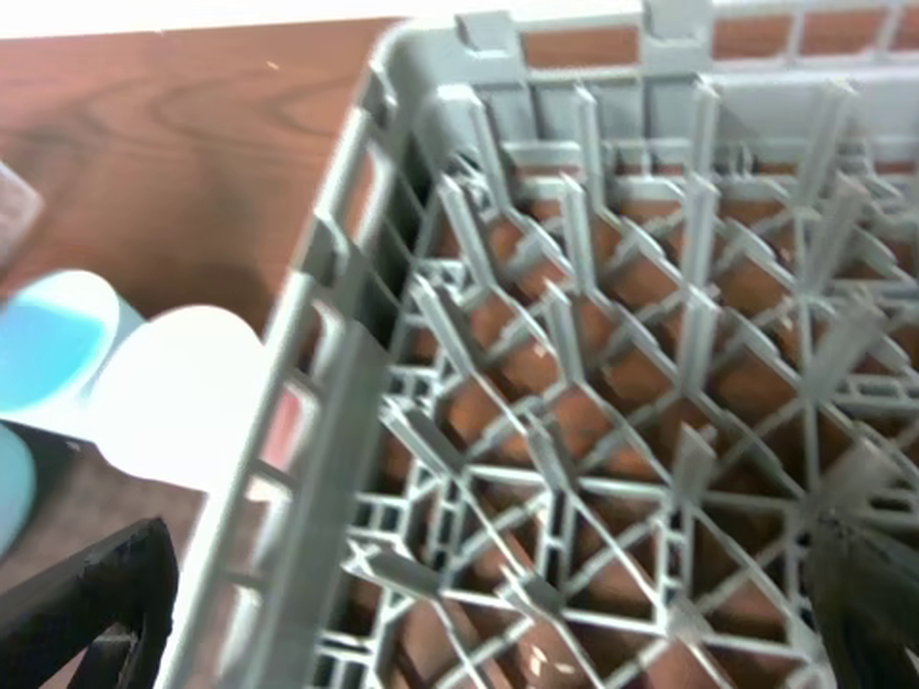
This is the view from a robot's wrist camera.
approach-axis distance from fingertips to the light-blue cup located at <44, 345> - 210 mm.
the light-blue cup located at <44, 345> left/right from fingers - Left 228 mm.
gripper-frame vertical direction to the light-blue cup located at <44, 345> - Down.
